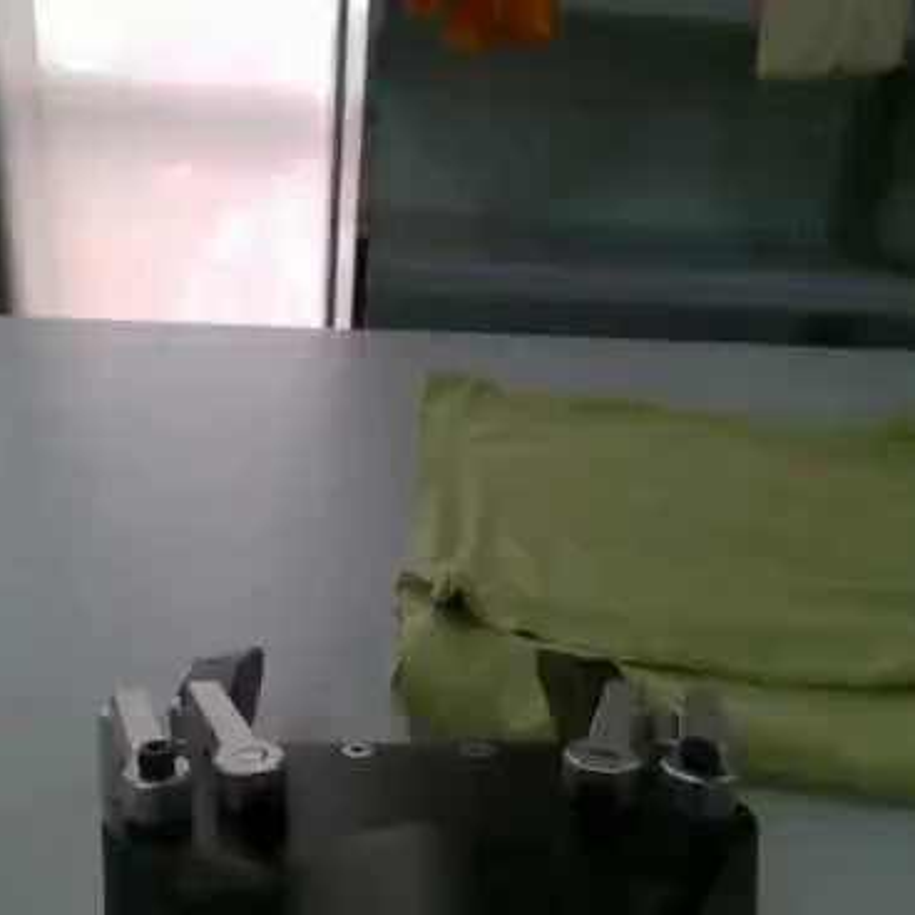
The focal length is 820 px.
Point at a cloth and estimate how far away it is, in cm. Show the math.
Pixel: (824, 36)
Edges: (762, 38), (903, 38)
Apparent size = 903 - 762 = 141 px
True size ≈ 18.9 cm
Distance from the camera = focal length × true size / apparent size = 820 × 18.9 / 141 = 109.9 cm
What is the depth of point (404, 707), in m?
0.243
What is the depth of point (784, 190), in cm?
148.4
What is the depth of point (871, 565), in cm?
32.9
